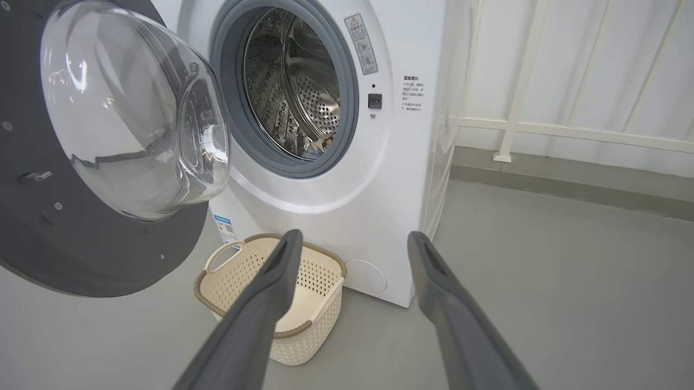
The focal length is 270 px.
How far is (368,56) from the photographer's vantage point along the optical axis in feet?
1.22

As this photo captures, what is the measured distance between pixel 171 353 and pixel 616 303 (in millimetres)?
954

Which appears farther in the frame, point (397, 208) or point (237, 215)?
point (237, 215)

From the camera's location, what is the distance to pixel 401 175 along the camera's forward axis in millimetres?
420

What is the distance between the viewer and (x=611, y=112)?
0.87 meters

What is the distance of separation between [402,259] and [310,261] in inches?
8.34

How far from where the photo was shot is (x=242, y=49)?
0.50 m

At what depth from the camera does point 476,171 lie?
41.37 inches

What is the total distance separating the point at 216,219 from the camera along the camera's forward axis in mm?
720

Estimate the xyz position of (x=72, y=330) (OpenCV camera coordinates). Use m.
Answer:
(-0.617, 0.309, 0.562)

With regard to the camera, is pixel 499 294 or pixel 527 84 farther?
pixel 527 84

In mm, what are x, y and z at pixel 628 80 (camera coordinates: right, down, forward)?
(919, -369, 814)

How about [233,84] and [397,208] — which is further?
[233,84]

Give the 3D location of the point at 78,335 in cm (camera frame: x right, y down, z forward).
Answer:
(-59.0, 31.3, 55.1)

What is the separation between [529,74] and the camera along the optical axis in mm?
845

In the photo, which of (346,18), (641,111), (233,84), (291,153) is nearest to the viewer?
(346,18)

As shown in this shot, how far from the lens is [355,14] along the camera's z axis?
0.35 meters

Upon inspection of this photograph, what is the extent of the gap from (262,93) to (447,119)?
1.406 ft

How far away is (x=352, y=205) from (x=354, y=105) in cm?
17.7

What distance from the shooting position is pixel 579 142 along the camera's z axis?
988 mm

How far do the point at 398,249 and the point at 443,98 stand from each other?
26.9cm

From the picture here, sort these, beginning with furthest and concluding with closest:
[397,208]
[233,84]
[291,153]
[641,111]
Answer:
[641,111] → [291,153] → [233,84] → [397,208]

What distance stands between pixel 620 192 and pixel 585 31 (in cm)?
56.9
